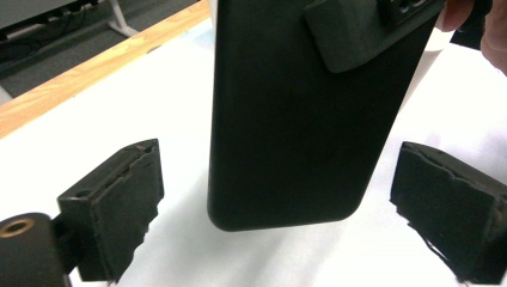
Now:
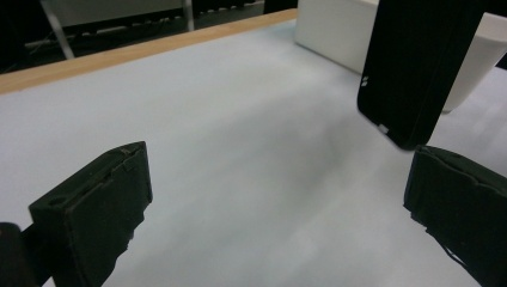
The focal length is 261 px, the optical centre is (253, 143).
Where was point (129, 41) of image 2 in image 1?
[52, 41]
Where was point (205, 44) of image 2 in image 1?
[113, 78]
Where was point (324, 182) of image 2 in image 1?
[268, 262]
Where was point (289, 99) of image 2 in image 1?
hidden
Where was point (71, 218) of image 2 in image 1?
on the gripper
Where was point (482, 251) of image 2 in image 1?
on the gripper
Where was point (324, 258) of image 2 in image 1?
out of view
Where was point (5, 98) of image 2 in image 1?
out of view
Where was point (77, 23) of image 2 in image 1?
out of view
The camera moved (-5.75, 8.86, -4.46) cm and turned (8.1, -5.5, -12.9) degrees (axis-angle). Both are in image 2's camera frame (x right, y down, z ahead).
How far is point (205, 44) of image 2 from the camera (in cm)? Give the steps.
In image 1: (113, 78)
Lens distortion: small
With the camera's turn undone = (113, 78) rotated by (-8.1, 5.5, 12.9) degrees = (160, 93)
Parallax in y = 93 - 44 = 49 px
Pixels from centre = 93 - 143 = -50 px
Depth = (focal length * move down - pixels from centre * move ahead) / parallax = (261 * 8.86 - (-50) * (-4.46)) / 49 = (2312.46 - 223) / 49 = 2089.46 / 49 = 42.6 cm
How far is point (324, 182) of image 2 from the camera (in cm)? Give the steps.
In image 1: (268, 262)
Lens distortion: small
With the camera's turn undone = (268, 262) rotated by (-8.1, 5.5, 12.9) degrees = (262, 314)
Parallax in y = 314 - 182 = 132 px
Pixels from centre = 314 - 143 = 171 px
Depth = (focal length * move down - pixels from centre * move ahead) / parallax = (261 * 8.86 - 171 * (-4.46)) / 132 = (2312.46 - (-762.66)) / 132 = 3075.12 / 132 = 23.3 cm
